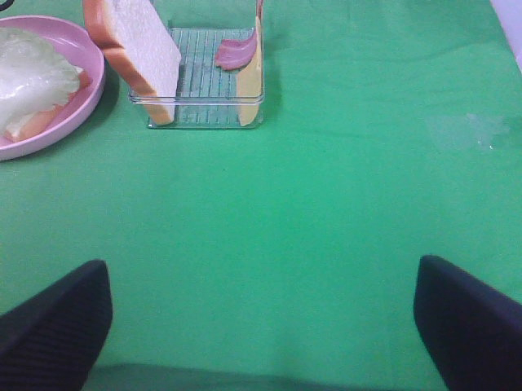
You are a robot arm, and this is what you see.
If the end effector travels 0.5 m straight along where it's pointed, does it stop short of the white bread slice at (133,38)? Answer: nope
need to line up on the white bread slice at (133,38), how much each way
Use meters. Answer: left by 0.109 m, up by 0.060 m
